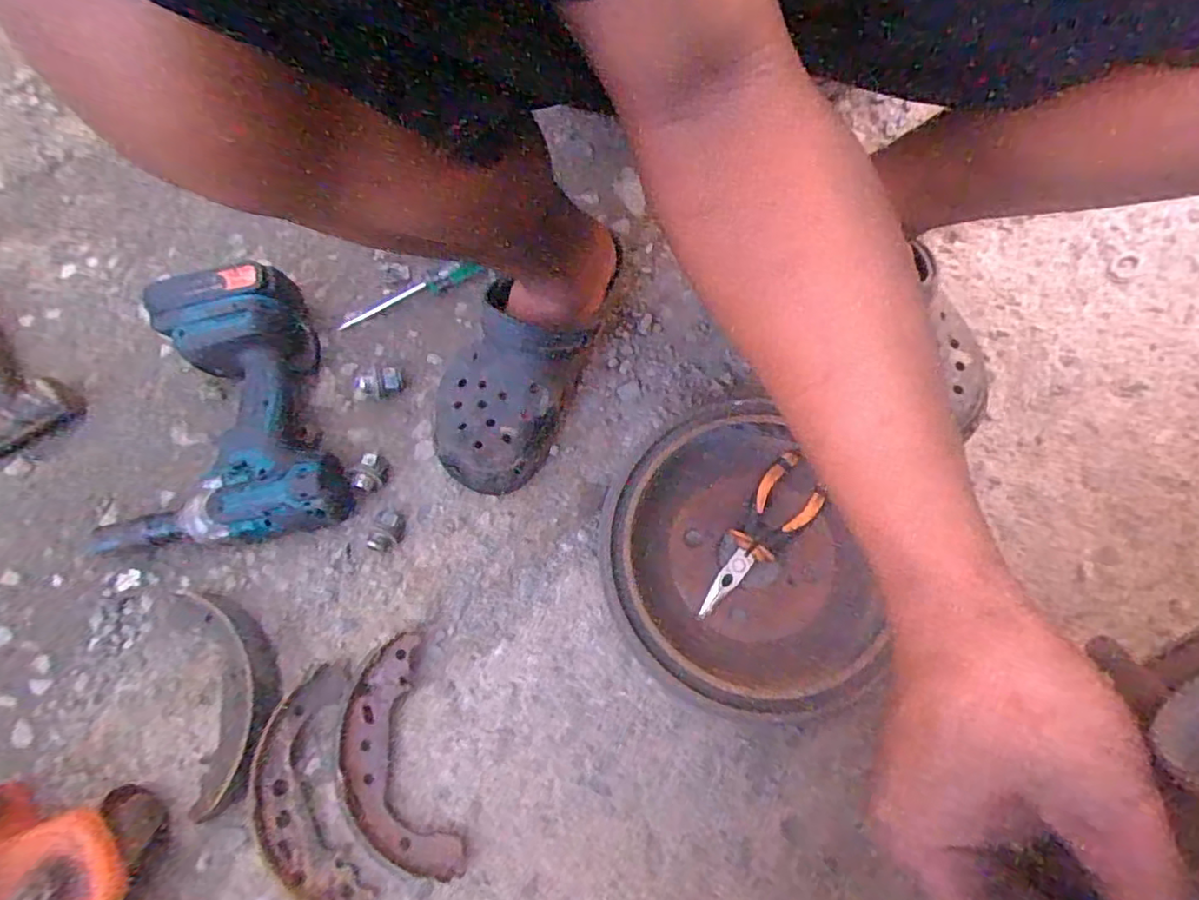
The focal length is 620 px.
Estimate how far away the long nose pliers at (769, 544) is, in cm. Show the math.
Opposite edges: (815, 486), (701, 619)
Actual size across the view ≈ 14.1 cm
Apparent size = √((815 − 701)² + (619 − 486)²) = 175 px
Distance = focal length × actual size ÷ apparent size = 620 × 14.1 ÷ 175 = 50.0 cm
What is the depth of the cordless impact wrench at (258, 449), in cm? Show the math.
Opposite edges: (224, 267), (224, 543)
Actual size across the view ≈ 23.1 cm
Apparent size = 543 − 267 = 276 px
Distance = focal length × actual size ÷ apparent size = 620 × 23.1 ÷ 276 = 51.9 cm
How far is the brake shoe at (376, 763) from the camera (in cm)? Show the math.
Opposite edges: (388, 640), (442, 882)
Actual size across the view ≈ 18.9 cm
Apparent size = √((442 − 388)² + (882 − 640)²) = 248 px
Distance = focal length × actual size ÷ apparent size = 620 × 18.9 ÷ 248 = 47.2 cm
